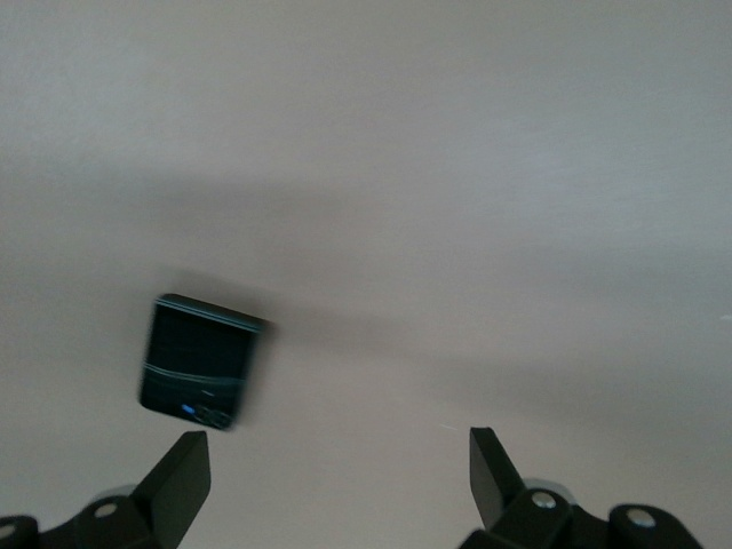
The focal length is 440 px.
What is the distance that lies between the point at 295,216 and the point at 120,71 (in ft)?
0.457

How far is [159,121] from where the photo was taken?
277 millimetres

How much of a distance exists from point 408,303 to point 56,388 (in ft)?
0.861

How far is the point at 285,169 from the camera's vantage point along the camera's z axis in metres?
0.282

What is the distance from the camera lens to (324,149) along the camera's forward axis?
27.8 cm

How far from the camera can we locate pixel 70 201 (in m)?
0.290

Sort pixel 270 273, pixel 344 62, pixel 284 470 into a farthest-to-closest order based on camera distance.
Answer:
1. pixel 284 470
2. pixel 270 273
3. pixel 344 62

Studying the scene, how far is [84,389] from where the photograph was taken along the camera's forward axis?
31.8 centimetres

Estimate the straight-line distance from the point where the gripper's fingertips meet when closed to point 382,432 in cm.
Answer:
16.5

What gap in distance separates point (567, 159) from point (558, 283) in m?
0.079

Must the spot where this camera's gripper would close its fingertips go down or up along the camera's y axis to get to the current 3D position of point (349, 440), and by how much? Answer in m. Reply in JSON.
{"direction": "down", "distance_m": 0.060}

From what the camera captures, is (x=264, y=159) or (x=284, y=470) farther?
(x=284, y=470)

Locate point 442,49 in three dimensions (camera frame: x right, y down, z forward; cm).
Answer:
(4.4, -13.6, 26.4)

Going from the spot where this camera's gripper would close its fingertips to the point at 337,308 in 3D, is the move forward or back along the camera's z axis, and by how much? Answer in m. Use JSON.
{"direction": "forward", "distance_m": 0.136}

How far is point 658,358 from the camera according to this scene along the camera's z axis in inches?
11.81

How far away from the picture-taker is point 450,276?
293 millimetres

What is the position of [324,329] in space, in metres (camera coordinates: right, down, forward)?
(-0.031, 0.037, 0.304)

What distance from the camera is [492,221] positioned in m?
0.284

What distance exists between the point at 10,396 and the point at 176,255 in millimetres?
170

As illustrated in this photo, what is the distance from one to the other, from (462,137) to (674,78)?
12.9 centimetres

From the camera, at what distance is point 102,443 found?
327mm

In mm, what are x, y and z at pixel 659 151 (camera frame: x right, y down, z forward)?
(180, -77, 272)

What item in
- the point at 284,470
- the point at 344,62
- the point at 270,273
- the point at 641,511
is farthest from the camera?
the point at 284,470

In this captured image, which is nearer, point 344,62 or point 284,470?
point 344,62

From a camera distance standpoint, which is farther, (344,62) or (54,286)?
(54,286)

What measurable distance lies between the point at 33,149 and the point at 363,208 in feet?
0.711

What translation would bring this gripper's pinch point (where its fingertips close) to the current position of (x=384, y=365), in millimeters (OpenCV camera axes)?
(22, 2, 144)
